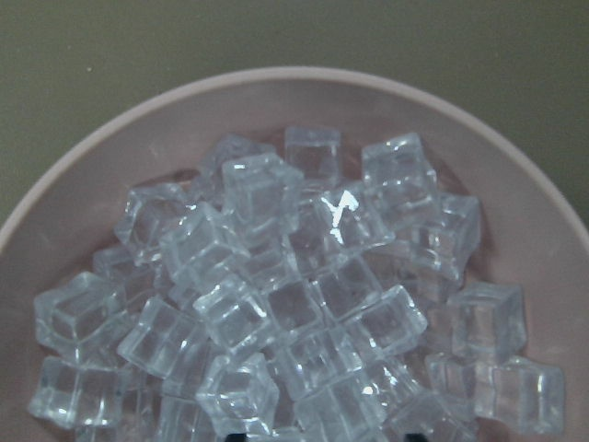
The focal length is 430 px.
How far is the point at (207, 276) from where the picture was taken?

Approximately 16.0 cm.

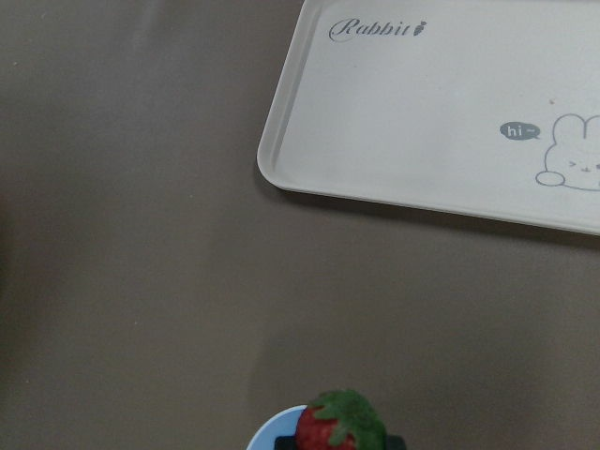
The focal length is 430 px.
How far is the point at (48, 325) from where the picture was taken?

Approximately 37.2 cm.

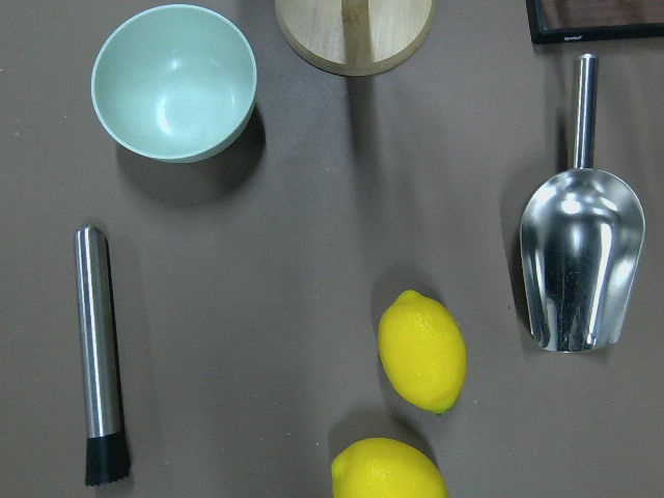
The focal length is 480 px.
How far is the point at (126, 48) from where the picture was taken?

Approximately 40.4 cm.

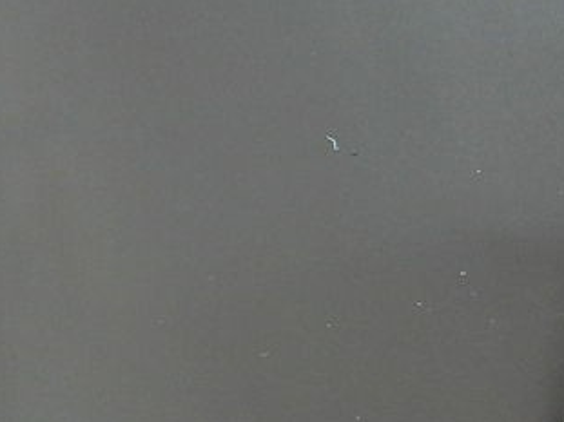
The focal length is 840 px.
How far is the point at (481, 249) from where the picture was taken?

Approximately 40.2 cm.

